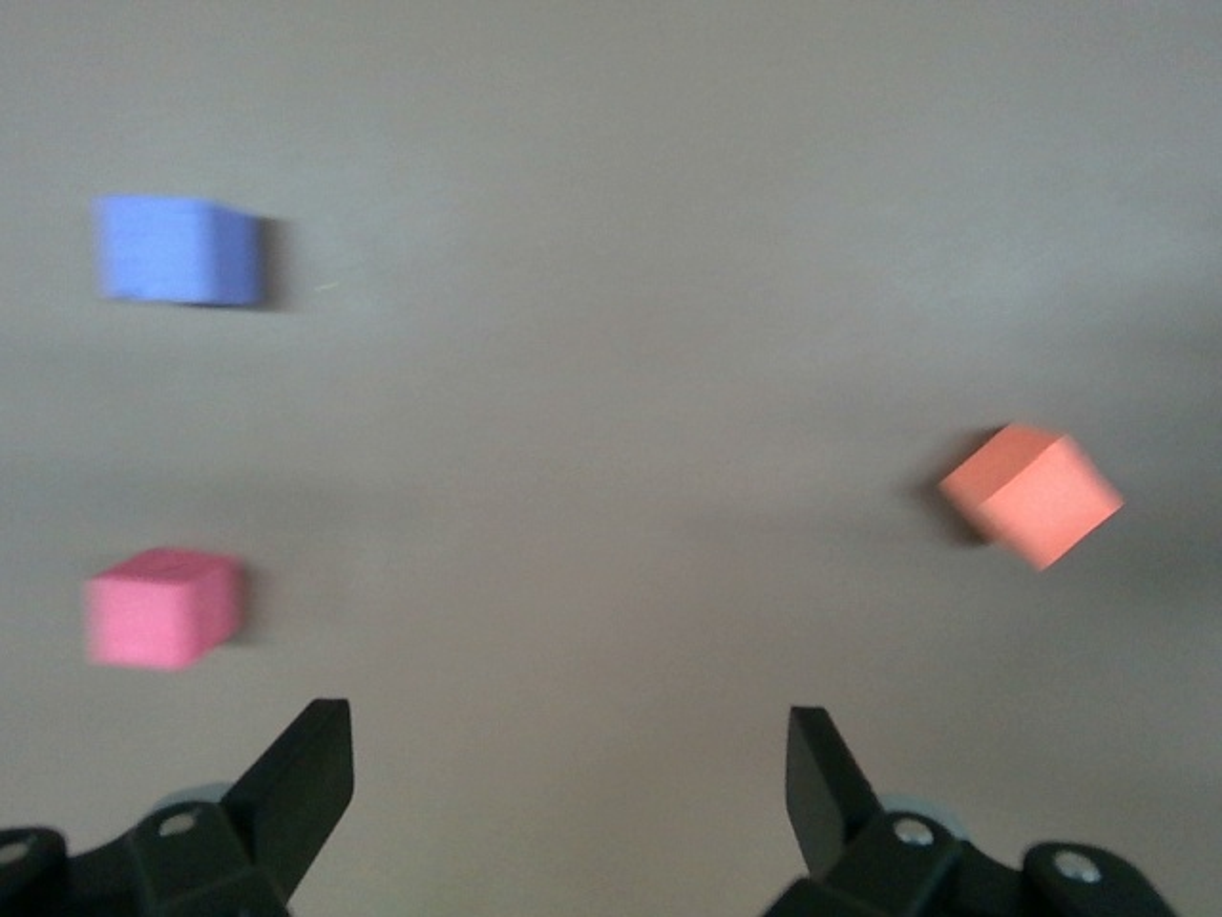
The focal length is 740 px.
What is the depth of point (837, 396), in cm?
50.3
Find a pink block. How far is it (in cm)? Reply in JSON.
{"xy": [163, 610], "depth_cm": 47.3}
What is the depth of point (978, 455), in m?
0.506
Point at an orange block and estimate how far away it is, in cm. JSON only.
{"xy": [1032, 493], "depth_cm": 45.7}
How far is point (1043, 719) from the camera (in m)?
0.551
